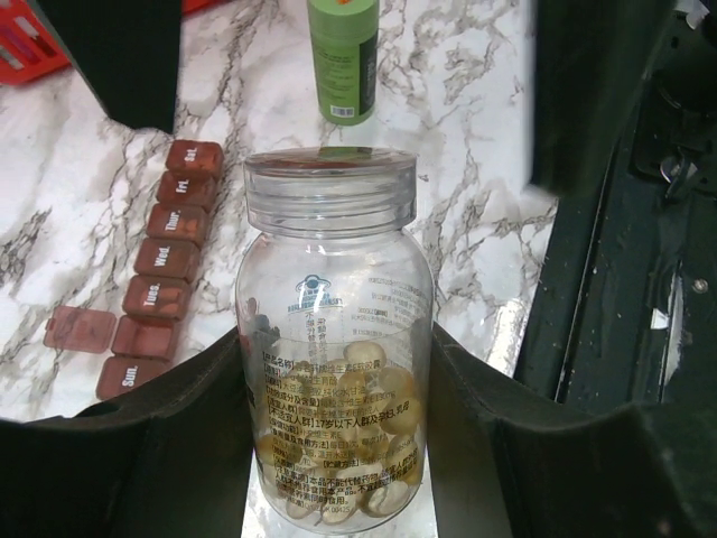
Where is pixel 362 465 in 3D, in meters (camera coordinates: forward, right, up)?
(0.104, 0.000, -0.046)

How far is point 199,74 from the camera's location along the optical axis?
0.40 metres

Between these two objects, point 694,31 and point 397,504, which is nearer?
point 397,504

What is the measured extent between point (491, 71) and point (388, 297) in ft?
1.24

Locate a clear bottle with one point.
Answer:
(334,336)

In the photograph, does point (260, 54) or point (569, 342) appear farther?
point (260, 54)

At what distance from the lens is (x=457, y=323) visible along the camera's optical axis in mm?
315

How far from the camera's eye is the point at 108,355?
0.30 metres

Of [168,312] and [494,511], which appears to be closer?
[494,511]

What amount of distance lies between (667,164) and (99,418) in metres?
0.43

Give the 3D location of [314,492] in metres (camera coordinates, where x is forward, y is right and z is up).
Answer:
(0.107, -0.012, -0.053)

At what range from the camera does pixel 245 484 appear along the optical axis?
0.390 feet

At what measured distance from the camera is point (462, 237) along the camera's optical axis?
1.114 ft

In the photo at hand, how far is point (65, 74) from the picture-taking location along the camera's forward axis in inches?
15.57

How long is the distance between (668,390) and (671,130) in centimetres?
22.4

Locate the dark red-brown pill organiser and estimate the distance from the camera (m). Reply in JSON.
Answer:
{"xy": [157, 269], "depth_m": 0.302}

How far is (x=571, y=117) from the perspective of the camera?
46mm

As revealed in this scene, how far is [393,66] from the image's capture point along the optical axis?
0.40 metres

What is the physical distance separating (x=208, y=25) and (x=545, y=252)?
0.38 meters
